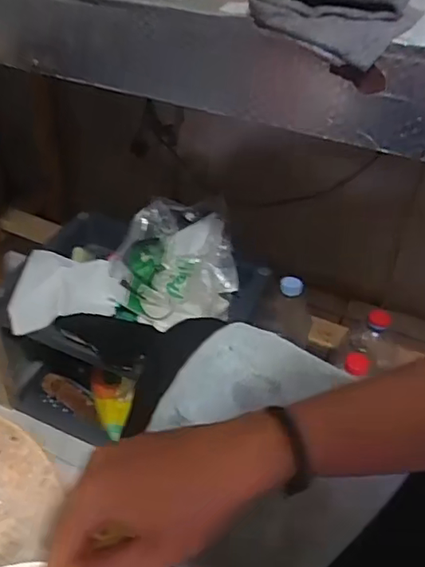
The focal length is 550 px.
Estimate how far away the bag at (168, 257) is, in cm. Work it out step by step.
Edge pixels: (162, 198), (162, 331)
Actual size ≈ 21.5 cm
Size in pixels = 331 − 198 = 133 px
Distance = focal length × actual size / size in pixels = 550 × 21.5 / 133 = 88.9 cm
